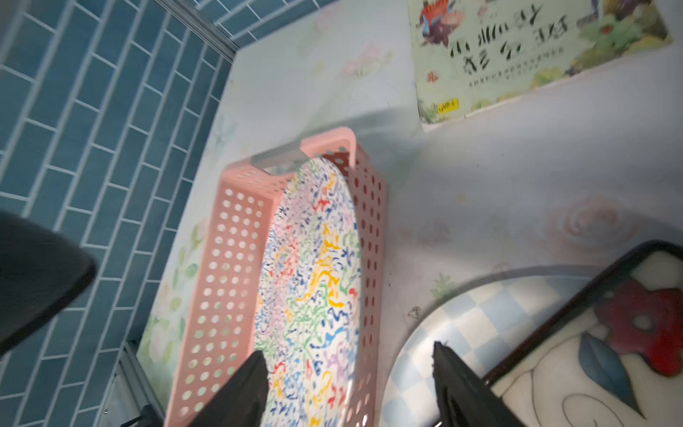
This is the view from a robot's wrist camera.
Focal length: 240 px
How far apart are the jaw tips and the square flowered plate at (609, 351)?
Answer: 168 millimeters
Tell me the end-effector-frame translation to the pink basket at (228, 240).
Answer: 160 millimeters to the left; 79 millimeters down; 218 millimeters forward
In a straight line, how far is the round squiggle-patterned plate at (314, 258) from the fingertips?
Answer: 121 millimeters
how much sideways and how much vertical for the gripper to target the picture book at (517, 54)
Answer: 155 millimeters to the right; 117 millimeters up
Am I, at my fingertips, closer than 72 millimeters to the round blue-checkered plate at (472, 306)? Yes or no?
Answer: no
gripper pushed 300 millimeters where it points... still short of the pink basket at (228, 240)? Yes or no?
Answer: no
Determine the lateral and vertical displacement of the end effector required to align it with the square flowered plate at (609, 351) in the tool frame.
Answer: 159 millimeters to the right; 42 millimeters down
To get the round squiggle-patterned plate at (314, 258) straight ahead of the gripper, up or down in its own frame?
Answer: down
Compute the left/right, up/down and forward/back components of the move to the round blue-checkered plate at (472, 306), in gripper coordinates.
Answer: 102 millimeters to the right; 56 millimeters down; 83 millimeters forward
